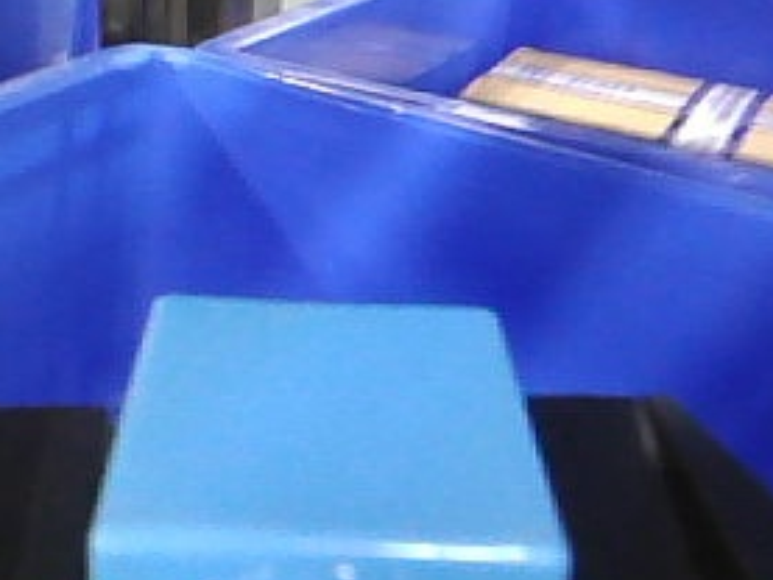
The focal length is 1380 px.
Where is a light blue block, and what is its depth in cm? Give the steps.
Pixel: (330, 556)
Opposite edges: (93, 570), (567, 570)
Size in pixels = 567 - 93 = 474 px
True size ~ 3.0 cm
Distance = focal length * true size / size in pixels = 1380 * 3.0 / 474 = 8.7 cm
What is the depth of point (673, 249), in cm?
50.1
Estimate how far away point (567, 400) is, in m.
0.111
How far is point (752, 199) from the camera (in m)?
0.488
